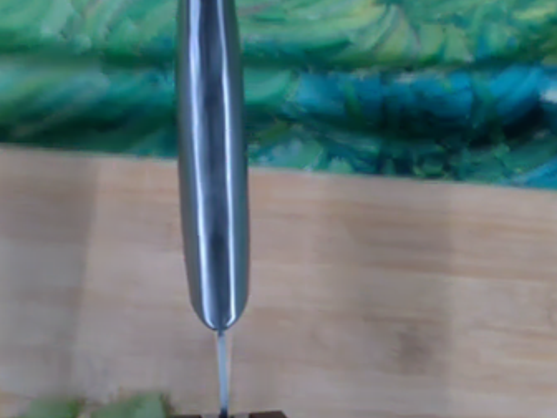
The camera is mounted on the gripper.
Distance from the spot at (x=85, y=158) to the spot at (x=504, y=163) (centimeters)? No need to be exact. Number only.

18

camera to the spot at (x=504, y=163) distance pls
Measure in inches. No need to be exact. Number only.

13

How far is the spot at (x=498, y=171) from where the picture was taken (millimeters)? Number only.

335

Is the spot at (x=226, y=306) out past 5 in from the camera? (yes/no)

Yes

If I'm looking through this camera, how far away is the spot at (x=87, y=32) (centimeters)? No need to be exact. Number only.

34

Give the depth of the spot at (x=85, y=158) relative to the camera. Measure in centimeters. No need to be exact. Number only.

31

